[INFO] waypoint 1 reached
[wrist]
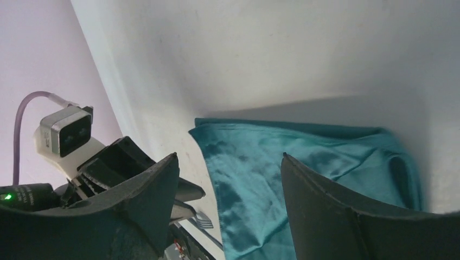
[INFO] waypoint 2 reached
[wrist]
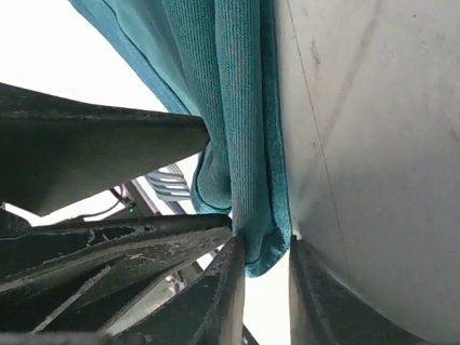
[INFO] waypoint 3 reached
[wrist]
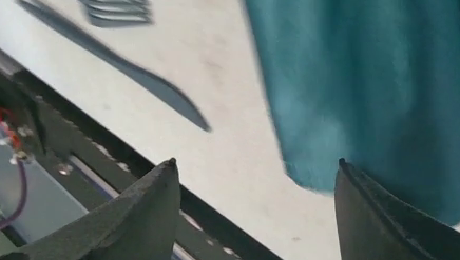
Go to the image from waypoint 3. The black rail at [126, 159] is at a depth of 0.358 m.
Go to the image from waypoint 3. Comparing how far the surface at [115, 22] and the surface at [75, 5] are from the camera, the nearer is the surface at [115, 22].
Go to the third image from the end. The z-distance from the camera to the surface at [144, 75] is 0.422 m.
